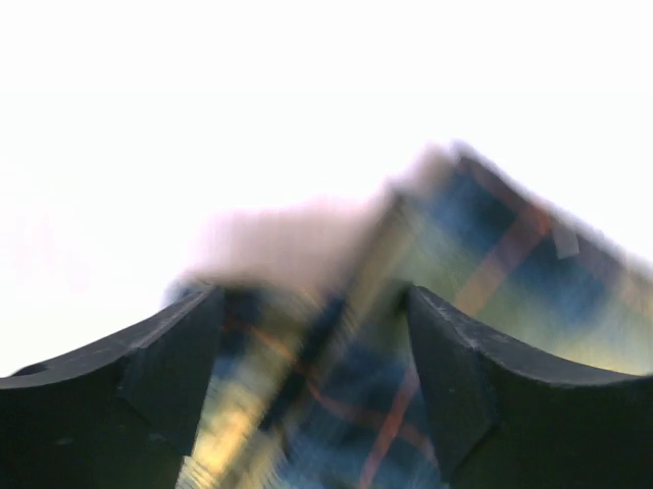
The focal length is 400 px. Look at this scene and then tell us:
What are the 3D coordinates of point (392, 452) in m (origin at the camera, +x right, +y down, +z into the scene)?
(0.029, 0.090, 0.170)

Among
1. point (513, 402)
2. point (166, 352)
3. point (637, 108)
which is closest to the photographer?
point (513, 402)

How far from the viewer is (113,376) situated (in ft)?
0.249

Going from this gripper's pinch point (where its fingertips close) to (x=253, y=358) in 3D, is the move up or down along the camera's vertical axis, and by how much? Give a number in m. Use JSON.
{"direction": "down", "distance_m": 0.030}

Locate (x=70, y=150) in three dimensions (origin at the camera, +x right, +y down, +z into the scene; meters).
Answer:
(-0.102, -0.038, 0.158)

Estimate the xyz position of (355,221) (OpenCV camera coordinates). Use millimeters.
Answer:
(13, -10, 167)

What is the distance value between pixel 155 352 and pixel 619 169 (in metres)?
0.191

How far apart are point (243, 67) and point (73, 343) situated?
0.139 m

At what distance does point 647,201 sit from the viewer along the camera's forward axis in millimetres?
170

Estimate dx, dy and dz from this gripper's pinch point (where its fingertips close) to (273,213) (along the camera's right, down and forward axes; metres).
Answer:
(-0.015, -0.030, 0.016)

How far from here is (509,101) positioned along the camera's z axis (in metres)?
0.160

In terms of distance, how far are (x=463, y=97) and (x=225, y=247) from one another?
4.54 inches

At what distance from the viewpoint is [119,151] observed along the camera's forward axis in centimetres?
15.9

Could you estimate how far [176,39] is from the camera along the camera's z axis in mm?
151

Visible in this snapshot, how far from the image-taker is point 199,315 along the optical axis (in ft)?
0.411

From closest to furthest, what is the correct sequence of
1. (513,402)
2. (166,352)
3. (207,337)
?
(513,402) → (166,352) → (207,337)

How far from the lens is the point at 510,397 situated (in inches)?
2.59

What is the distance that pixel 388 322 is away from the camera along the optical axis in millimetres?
159

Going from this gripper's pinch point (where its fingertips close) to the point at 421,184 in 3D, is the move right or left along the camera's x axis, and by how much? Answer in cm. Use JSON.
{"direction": "right", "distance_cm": 4.6}

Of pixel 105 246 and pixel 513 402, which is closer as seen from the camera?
pixel 513 402

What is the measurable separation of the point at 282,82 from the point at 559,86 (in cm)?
11.3

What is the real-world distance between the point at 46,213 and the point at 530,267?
0.202 meters

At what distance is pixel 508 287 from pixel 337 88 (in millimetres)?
108

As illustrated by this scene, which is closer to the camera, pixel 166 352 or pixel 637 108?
pixel 166 352

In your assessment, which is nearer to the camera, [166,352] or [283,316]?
[166,352]

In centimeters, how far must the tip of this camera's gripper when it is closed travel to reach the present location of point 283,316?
2.3

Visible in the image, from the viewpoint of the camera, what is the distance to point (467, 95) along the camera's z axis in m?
0.159
